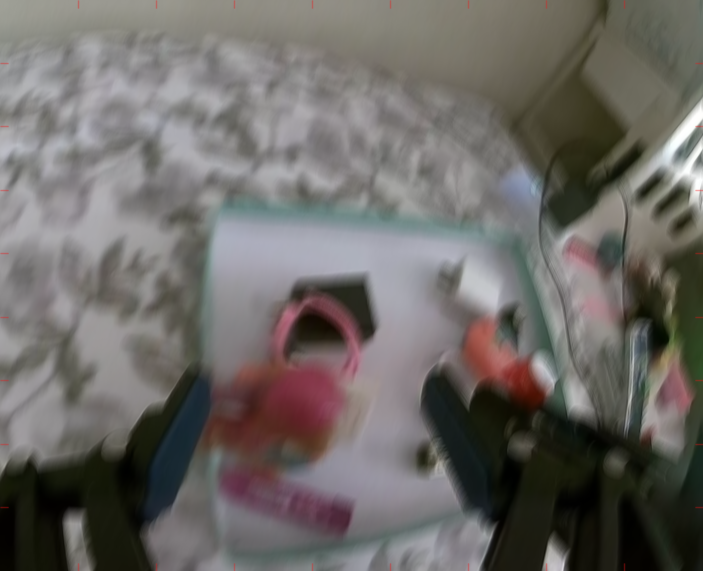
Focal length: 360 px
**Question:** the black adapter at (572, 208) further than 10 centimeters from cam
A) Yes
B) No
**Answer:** A

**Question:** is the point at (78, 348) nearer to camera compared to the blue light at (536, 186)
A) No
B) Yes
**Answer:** B

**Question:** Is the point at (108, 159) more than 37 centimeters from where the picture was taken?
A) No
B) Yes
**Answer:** A

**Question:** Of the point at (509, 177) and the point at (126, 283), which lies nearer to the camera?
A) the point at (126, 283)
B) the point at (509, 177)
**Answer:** A

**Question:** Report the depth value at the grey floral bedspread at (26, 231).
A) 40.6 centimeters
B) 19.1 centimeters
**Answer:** B

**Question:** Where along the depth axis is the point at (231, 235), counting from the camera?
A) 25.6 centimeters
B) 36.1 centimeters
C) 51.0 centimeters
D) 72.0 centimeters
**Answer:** A

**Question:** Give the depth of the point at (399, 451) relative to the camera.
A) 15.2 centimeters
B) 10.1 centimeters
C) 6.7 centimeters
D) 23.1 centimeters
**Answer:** D

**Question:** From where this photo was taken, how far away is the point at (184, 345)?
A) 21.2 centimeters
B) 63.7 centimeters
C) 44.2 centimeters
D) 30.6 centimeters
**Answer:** A

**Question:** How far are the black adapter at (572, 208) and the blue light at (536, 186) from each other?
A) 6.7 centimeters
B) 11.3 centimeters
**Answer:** A

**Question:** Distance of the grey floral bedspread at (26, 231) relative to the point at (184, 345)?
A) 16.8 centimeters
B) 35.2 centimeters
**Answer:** A

